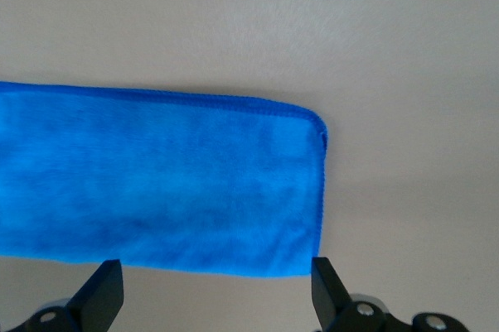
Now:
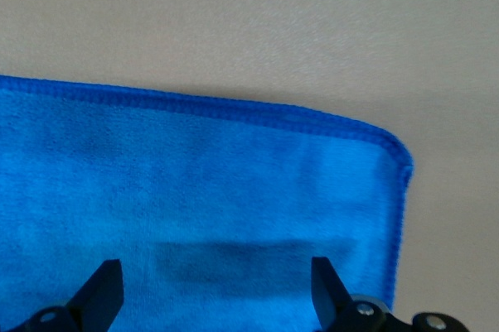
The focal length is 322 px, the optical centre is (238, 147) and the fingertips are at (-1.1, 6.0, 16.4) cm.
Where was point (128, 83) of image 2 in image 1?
[149, 87]
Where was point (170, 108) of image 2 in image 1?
[176, 102]
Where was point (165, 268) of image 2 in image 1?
[177, 203]
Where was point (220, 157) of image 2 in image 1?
[208, 131]
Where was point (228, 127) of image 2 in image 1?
[212, 112]
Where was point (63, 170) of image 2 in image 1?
[111, 143]
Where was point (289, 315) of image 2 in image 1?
[258, 232]
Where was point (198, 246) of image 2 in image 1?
[197, 189]
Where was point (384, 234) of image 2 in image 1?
[315, 177]
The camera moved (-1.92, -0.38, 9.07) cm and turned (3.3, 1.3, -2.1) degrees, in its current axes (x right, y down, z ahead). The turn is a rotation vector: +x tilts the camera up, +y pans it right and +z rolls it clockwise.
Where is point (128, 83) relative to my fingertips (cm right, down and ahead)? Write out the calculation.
In image 1: (149, 87)
Lens distortion: small
Without the rotation = (149, 87) rotated by (-3.3, -1.3, 2.1) degrees = (144, 102)
Disparity in y = 102 - 83 = 19 px
Pixels from centre = 102 - 147 = -45 px
Depth = (focal length * move down - pixels from centre * move ahead) / disparity = (322 * (-0.38) - (-45) * 9.07) / 19 = (-122.36 - (-408.15)) / 19 = 285.79 / 19 = 15.0 cm
Right of the camera = (x - centre x) * depth / focal length = (128 - 238) * 15.0 / 322 = -5.1 cm
Down from the camera = (y - centre y) * depth / focal length = (83 - 147) * 15.0 / 322 = -3.0 cm
Offset = (right, down, depth) - fingertips = (-5.1, -3.0, 15.0) - (-1.1, 6.0, 16.4) = (-4.0, -9.0, -1.4) cm
Would the fingertips close on that exact spot? no
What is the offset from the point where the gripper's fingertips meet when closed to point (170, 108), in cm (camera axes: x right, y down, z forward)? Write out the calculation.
In image 1: (176, 102)
Lens distortion: small
Without the rotation = (176, 102) rotated by (-3.3, -1.3, 2.1) degrees = (170, 118)
Disparity in y = 118 - 108 = 10 px
Pixels from centre = 118 - 147 = -29 px
Depth = (focal length * move down - pixels from centre * move ahead) / disparity = (322 * (-0.38) - (-29) * 9.07) / 10 = (-122.36 - (-263.03)) / 10 = 140.67 / 10 = 14.1 cm
Right of the camera = (x - centre x) * depth / focal length = (170 - 238) * 14.1 / 322 = -3.0 cm
Down from the camera = (y - centre y) * depth / focal length = (108 - 147) * 14.1 / 322 = -1.7 cm
Offset = (right, down, depth) - fingertips = (-3.0, -1.7, 14.1) - (-1.1, 6.0, 16.4) = (-1.9, -7.7, -2.3) cm
Would the fingertips close on that exact spot? no
